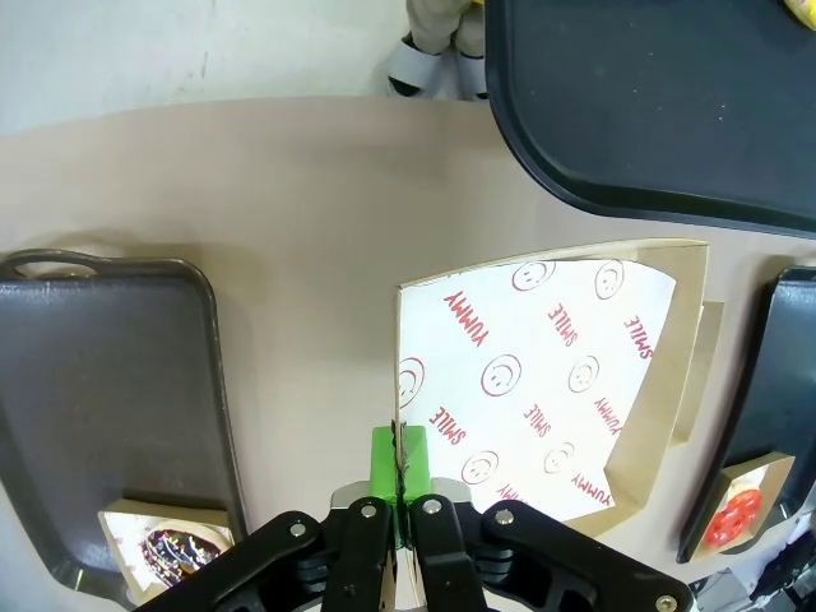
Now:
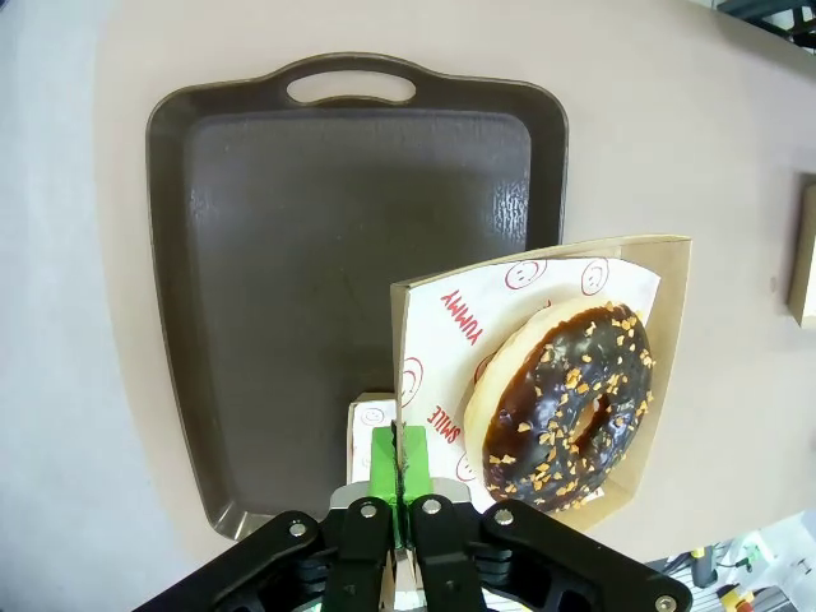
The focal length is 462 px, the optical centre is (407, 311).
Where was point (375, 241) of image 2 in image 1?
[97, 389]
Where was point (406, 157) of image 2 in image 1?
[103, 322]
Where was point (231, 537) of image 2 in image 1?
[70, 586]
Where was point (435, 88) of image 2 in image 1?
[104, 267]
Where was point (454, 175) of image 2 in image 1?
[141, 336]
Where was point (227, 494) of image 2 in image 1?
[61, 555]
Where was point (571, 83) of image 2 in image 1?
[238, 236]
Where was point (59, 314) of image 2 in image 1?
out of view
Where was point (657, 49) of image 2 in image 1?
[346, 173]
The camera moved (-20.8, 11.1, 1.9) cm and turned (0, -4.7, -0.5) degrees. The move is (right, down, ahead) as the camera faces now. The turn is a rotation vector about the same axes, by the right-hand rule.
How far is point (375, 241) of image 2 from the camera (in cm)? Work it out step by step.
Same point in image 1: (97, 389)
Lens distortion: too large to triangulate
Depth ≈ 32.0 cm
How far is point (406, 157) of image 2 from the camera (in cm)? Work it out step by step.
Same point in image 1: (103, 322)
Lens distortion: too large to triangulate
Depth ≈ 30.3 cm
